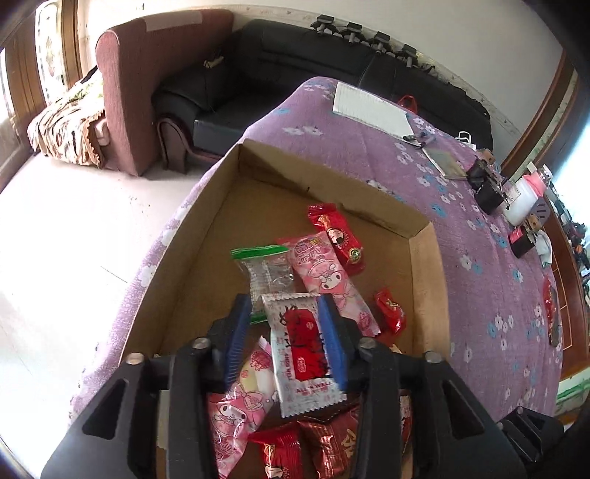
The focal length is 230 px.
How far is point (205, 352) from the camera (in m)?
0.070
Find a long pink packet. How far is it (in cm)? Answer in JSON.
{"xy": [312, 257], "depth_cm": 16.1}
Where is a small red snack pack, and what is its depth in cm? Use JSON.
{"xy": [326, 218], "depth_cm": 18.5}
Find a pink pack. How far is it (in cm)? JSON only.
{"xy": [238, 413], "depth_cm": 9.6}
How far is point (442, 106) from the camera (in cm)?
97.9
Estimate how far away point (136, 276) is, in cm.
14.3
